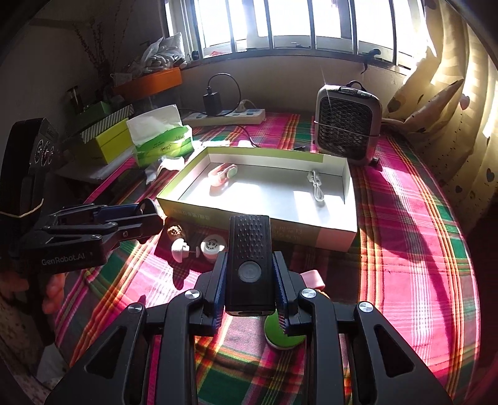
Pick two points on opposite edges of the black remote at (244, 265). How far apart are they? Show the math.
Physical size ≈ 2.6 cm
Edge pixels: (227, 265), (272, 265)
Size in the image = 272 − 227 = 45 px
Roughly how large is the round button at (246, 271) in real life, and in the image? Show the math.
Physical size ≈ 1.3 cm
Edge pixels: (238, 271), (261, 271)
Size in the image = 261 − 238 = 23 px
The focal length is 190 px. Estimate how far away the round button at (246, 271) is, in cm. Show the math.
Depth = focal length × physical size / size in the image = 190 × 1.3 / 23 = 10.7 cm
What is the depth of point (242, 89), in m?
0.587
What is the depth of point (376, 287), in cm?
15.1
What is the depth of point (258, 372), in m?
0.115
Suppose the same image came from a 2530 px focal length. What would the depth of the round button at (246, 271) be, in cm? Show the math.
Depth = focal length × physical size / size in the image = 2530 × 1.3 / 23 = 143.0 cm
